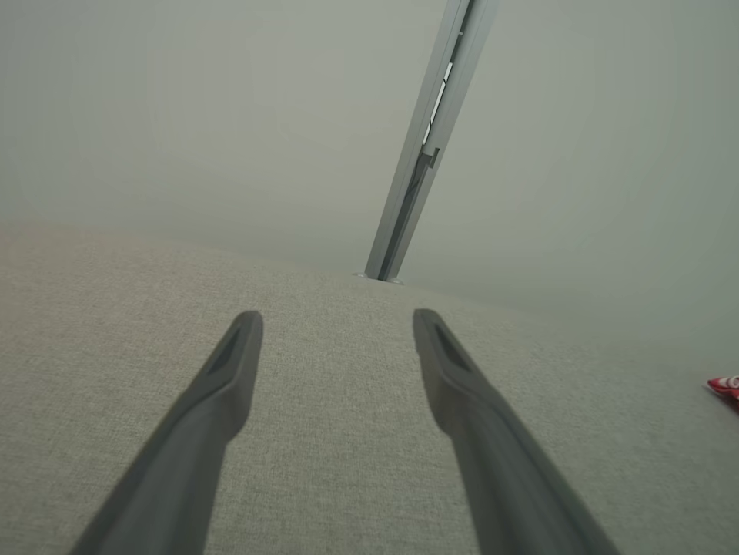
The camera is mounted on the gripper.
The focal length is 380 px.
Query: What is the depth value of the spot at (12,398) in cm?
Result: approx. 18.5 cm
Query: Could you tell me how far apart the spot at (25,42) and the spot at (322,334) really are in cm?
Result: approx. 69.2 cm
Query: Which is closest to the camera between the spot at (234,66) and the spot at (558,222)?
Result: the spot at (234,66)
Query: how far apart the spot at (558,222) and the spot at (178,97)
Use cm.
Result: approx. 70.9 cm
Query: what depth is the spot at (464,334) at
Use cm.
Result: approx. 38.2 cm
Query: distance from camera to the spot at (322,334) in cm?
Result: approx. 31.2 cm
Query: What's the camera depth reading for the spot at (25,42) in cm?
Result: approx. 54.7 cm
